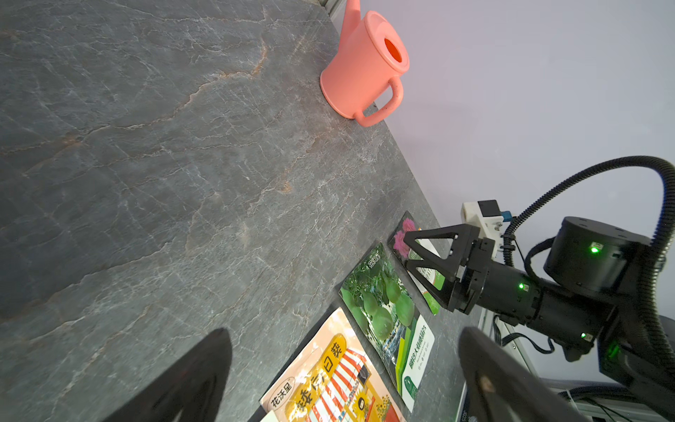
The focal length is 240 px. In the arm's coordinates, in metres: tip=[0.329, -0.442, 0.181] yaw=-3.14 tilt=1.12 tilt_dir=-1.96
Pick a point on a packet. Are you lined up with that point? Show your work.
Packet: at (373, 293)
Going straight down, the gripper lands at: (225, 346)
Error right in the image ≈ 0.184 m
Error up in the image ≈ 0.062 m
Image right, in the arm's axes = (cos(yaw), sin(yaw)) = (cos(-3.14), sin(-3.14)) = (-1.000, -0.002)
Image up, in the arm's axes = (-sin(yaw), cos(yaw)) = (0.002, -1.000)
Move = error right · image right + error up · image up = 0.184 · (-1.000, -0.002) + 0.062 · (0.002, -1.000) = (-0.184, -0.062) m
New position = tip + move = (0.329, -0.442) + (-0.184, -0.062) = (0.145, -0.504) m
Length of the move = √((-0.184)² + (-0.062)²) = 0.194 m
Lined up (within 0.02 m)? 0.194 ≥ 0.02, so no
